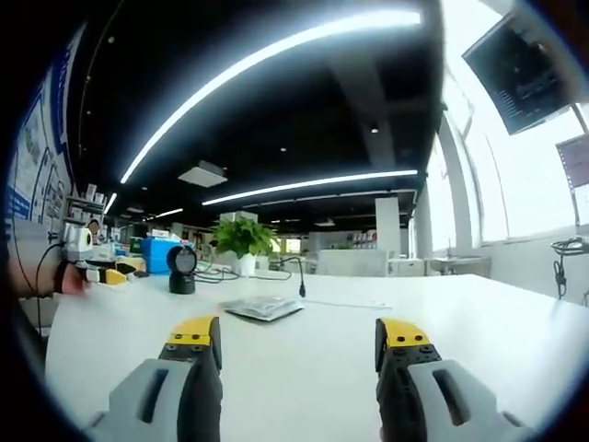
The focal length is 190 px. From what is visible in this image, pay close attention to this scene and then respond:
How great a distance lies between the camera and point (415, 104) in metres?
1.963

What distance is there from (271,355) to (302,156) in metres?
3.588

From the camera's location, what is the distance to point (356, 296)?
0.538 metres

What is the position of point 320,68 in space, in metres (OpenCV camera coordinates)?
(0.166, -1.816, 1.677)

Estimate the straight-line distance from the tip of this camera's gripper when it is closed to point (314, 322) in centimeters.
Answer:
24.2

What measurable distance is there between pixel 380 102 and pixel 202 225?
5.461 meters

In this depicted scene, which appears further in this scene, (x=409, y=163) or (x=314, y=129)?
(x=409, y=163)

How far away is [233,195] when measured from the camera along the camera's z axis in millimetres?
4809

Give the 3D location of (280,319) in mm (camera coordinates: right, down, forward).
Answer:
(-49, 176, 341)

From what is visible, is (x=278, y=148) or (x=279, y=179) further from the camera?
(x=279, y=179)

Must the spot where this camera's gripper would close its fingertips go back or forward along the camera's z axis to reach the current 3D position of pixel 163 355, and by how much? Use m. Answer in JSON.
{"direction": "back", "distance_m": 0.075}

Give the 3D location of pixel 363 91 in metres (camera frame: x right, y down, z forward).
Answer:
(0.718, -1.693, 1.922)

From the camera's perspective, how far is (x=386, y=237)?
498.9cm

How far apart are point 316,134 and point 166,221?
5663 mm

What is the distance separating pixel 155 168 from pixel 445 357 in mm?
5216

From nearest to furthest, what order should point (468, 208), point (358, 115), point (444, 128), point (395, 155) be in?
point (468, 208) < point (444, 128) < point (358, 115) < point (395, 155)

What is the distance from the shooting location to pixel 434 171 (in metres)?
2.945

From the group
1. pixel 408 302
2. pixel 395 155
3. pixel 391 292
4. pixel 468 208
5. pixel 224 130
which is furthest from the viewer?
pixel 395 155

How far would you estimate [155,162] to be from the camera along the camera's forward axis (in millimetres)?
3232

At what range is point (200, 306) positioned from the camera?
36.9cm

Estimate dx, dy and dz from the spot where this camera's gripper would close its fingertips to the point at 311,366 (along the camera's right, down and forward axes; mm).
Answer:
(-5, 103, 53)

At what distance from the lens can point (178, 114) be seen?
73.20 inches

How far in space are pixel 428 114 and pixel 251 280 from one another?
3028mm

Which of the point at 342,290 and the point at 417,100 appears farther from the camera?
the point at 417,100

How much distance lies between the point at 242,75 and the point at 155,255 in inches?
87.60

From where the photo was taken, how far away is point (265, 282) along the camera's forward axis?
78.3 cm

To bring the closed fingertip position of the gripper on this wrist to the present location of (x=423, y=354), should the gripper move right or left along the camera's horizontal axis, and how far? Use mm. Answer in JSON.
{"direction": "right", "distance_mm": 40}
